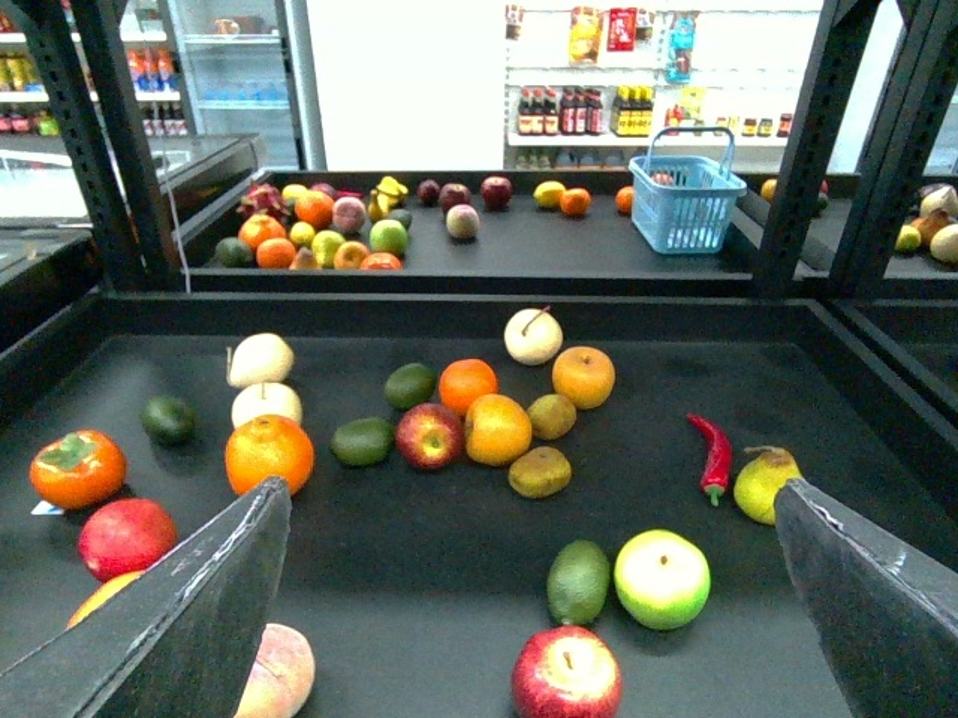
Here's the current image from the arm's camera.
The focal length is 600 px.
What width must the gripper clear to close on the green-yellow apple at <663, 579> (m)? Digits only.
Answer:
0.082
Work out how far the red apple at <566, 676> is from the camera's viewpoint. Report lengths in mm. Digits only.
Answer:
434
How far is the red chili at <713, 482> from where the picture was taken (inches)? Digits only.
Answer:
26.5
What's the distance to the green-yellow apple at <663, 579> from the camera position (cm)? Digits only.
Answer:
51.4
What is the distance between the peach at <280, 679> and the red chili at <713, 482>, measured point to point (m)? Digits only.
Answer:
0.485
